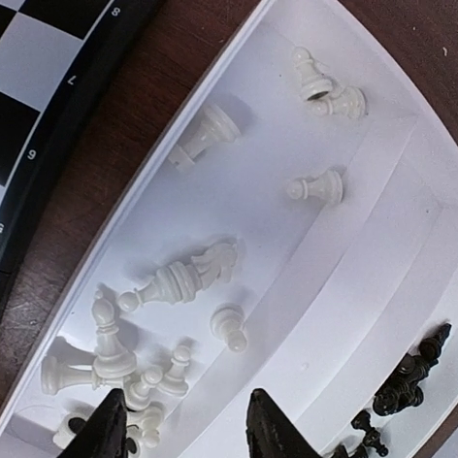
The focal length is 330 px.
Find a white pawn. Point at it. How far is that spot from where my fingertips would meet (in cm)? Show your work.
Where the fingertips would meet: pixel (187, 406), depth: about 9.2 cm
White pawn: pixel (228, 320), depth: about 14.5 cm
Forward = object depth - fingertip depth = 14.5 - 9.2 = 5.3 cm
Right of the fingertips: about 1.9 cm
Down from the fingertips: about -1.4 cm
Straight-line distance = sqrt(forward^2 + right^2 + down^2) = sqrt(5.3^2 + 1.9^2 + (-1.4)^2) = 5.8 cm
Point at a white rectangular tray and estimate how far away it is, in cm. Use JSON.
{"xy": [340, 286], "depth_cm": 16.0}
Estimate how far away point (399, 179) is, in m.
0.153
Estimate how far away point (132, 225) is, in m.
0.137
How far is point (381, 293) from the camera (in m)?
0.167
